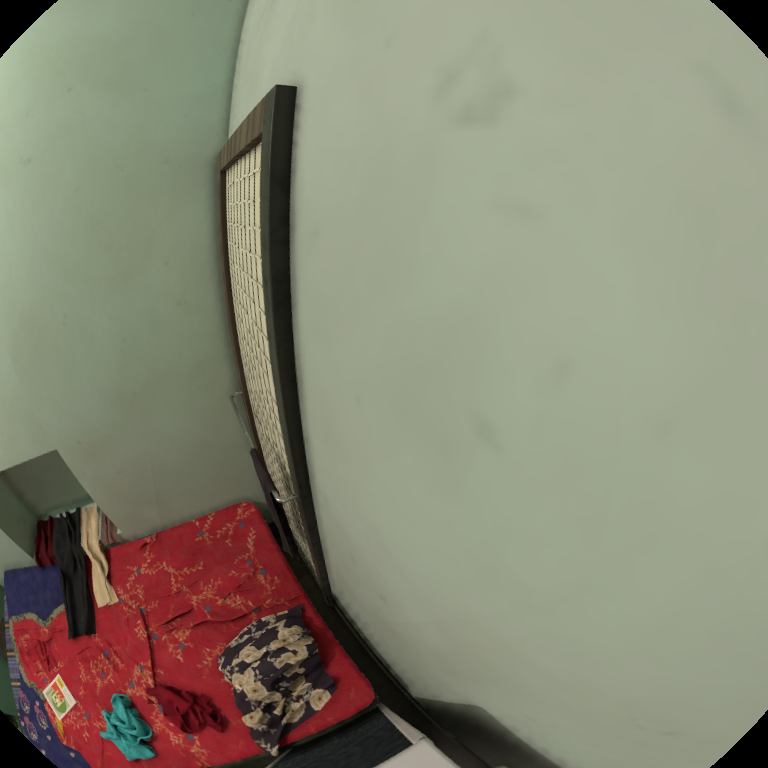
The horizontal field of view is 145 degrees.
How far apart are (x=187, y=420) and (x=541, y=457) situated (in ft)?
3.570

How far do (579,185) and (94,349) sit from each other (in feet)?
3.463

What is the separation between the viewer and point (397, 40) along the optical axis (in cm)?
11.9

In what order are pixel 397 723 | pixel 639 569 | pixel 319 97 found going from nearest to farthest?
pixel 639 569 → pixel 319 97 → pixel 397 723

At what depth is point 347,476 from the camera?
0.416m

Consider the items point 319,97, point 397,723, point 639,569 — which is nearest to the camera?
point 639,569

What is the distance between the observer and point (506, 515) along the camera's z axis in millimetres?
187

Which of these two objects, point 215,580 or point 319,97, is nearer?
point 319,97

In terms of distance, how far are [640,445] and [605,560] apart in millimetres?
80

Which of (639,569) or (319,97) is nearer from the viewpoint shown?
(639,569)

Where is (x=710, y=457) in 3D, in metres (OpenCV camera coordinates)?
(0.140, 0.031, 0.072)

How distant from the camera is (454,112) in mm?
123

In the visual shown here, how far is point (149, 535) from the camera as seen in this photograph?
96.8cm

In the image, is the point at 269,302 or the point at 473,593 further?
the point at 269,302

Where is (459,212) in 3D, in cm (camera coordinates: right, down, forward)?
(4.3, -9.8, 15.1)

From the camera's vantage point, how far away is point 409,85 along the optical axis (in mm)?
134

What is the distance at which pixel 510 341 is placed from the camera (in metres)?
0.153

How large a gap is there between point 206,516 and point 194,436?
18.00 inches

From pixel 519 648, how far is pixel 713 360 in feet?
1.006

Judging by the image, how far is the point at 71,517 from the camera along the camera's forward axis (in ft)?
2.661

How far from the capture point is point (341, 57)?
0.165 metres

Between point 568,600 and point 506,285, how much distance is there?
21.7cm

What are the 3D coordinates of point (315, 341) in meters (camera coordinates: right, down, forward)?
(-0.085, -0.053, 0.369)
